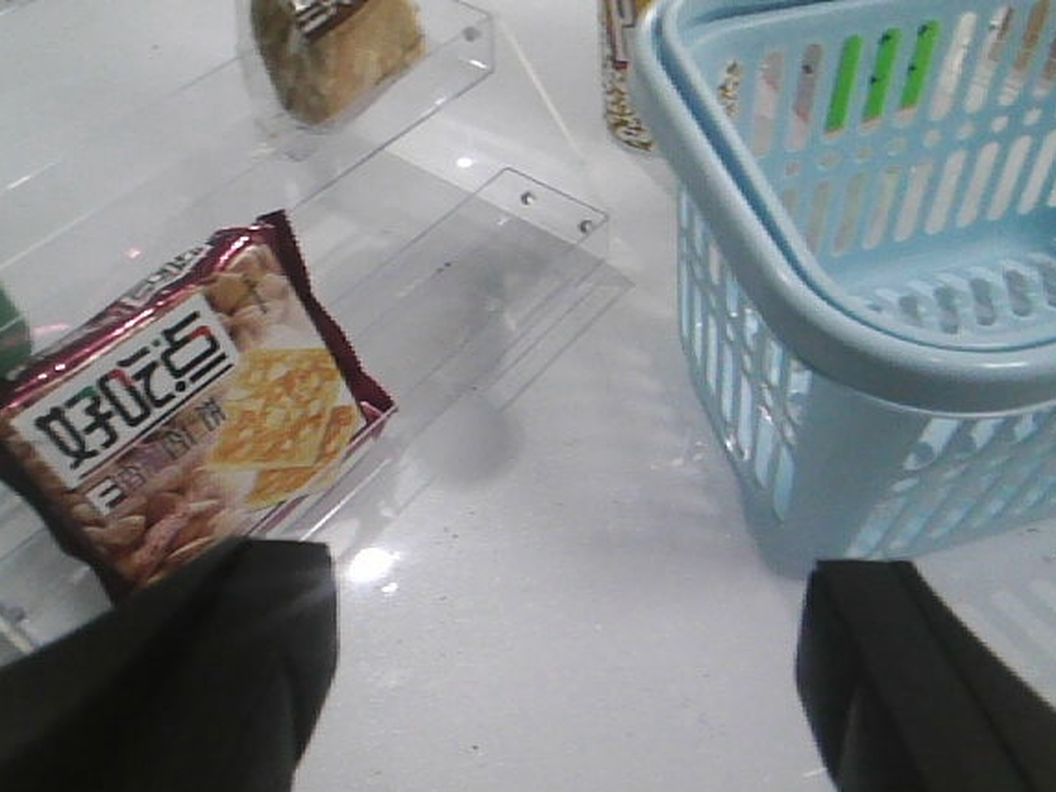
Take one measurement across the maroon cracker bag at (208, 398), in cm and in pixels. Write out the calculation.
True size ≈ 13.8 cm
Edges: (37, 507), (332, 320)
Size in the image = √((332 - 37)² + (507 - 320)²) = 349 px
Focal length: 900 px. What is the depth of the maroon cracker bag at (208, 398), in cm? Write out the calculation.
Distance from the camera = focal length × true size / size in the image = 900 × 13.8 / 349 = 35.6 cm
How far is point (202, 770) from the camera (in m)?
0.07
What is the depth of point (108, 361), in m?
0.34
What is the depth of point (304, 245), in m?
0.56
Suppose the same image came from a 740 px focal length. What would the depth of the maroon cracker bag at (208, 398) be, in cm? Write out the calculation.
Distance from the camera = focal length × true size / size in the image = 740 × 13.8 / 349 = 29.3 cm
